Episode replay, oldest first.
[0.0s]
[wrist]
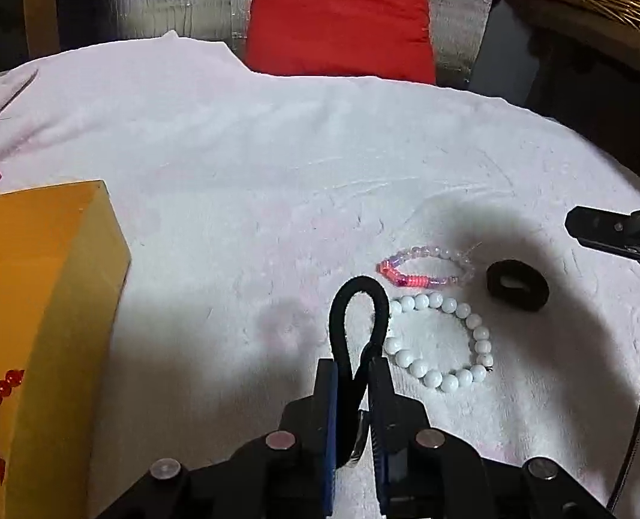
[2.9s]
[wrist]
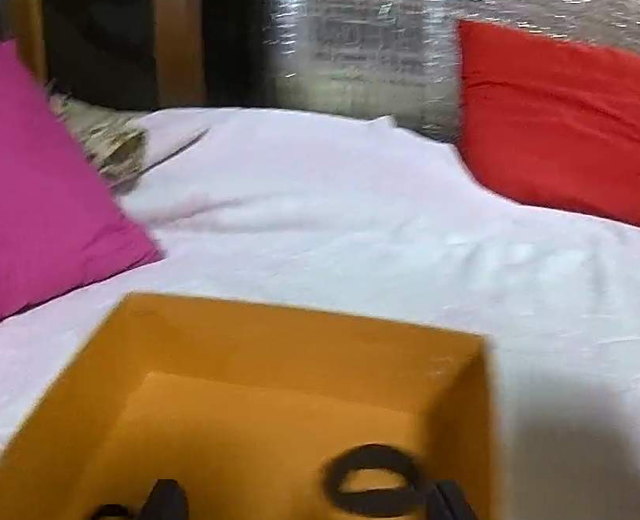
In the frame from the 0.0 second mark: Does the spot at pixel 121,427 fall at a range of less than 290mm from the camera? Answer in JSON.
{"estimate": true}
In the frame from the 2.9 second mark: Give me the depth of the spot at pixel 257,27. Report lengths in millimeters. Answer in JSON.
{"estimate_mm": 920}
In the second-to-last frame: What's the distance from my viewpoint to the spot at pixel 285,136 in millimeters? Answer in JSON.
{"estimate_mm": 360}
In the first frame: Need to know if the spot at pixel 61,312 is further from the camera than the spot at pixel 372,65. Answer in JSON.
{"estimate": false}
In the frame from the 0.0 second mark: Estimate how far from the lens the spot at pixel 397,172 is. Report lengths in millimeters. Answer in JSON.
{"estimate_mm": 320}
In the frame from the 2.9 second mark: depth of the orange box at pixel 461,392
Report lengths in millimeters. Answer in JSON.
{"estimate_mm": 226}
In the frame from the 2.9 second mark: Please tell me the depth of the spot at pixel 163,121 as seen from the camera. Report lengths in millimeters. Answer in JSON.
{"estimate_mm": 612}
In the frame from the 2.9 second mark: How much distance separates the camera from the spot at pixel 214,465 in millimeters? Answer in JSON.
{"estimate_mm": 219}
